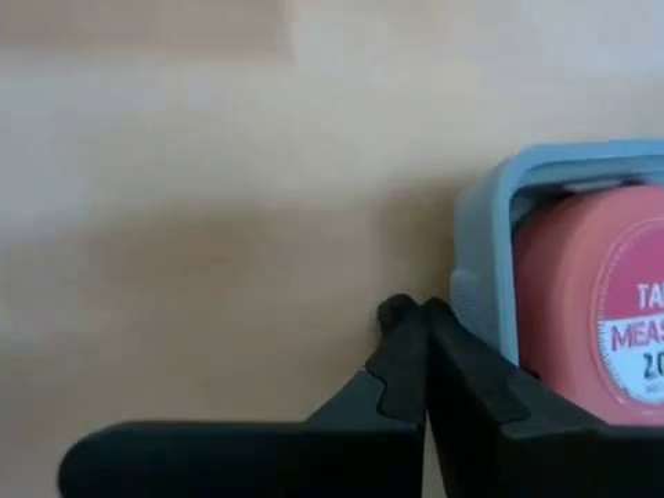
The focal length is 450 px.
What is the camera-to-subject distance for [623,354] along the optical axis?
3.70 inches

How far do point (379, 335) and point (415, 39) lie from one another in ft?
0.232

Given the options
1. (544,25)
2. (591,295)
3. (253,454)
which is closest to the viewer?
(253,454)

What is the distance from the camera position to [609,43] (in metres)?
0.123

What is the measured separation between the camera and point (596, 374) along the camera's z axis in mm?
92

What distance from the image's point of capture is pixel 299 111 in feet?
0.320

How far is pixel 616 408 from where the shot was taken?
93mm

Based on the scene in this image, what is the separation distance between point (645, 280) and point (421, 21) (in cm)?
8.0

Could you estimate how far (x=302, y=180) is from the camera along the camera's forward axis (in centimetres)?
9.8

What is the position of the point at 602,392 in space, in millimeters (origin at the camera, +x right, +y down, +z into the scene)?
(59, 31, 92)

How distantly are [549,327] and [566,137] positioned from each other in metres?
0.059

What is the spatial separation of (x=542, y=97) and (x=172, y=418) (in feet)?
0.391

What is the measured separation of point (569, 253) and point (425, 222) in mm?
33

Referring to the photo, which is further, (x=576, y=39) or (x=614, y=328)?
(x=576, y=39)

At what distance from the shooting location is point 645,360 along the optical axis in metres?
0.095

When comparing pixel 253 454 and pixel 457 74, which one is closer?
pixel 253 454

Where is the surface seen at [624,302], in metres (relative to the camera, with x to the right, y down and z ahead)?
(0.065, 0.012, 0.094)

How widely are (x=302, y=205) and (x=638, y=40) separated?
116 millimetres

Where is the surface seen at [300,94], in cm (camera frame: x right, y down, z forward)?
(-0.7, -3.3, 9.7)

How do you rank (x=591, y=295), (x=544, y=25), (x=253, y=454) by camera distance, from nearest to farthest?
(x=253, y=454) < (x=591, y=295) < (x=544, y=25)

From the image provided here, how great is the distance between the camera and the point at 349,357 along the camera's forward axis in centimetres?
10.4

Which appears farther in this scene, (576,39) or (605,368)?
(576,39)

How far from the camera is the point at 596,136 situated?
12.4 cm
